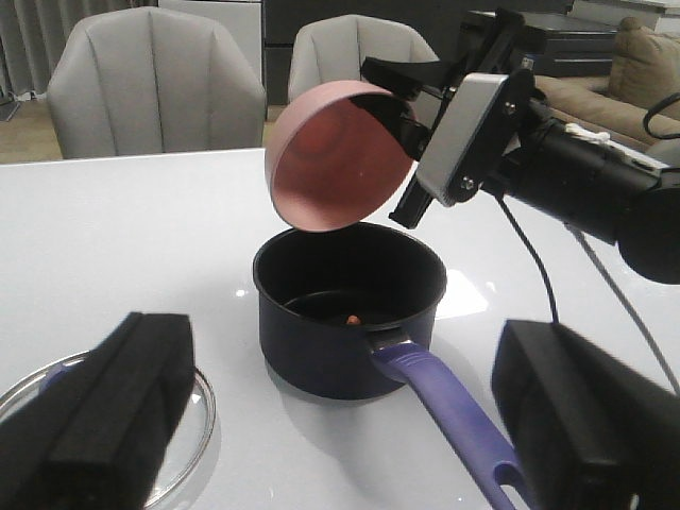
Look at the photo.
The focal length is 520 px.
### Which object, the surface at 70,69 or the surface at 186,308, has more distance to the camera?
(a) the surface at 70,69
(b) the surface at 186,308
a

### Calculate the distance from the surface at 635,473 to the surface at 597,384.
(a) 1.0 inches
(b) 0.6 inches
b

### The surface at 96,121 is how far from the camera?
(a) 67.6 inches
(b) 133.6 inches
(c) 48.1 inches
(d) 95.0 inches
c

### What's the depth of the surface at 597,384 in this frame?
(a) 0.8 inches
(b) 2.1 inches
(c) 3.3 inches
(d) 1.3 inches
c

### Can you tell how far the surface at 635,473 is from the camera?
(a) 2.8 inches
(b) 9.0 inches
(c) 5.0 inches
a

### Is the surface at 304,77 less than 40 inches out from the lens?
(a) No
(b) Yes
a

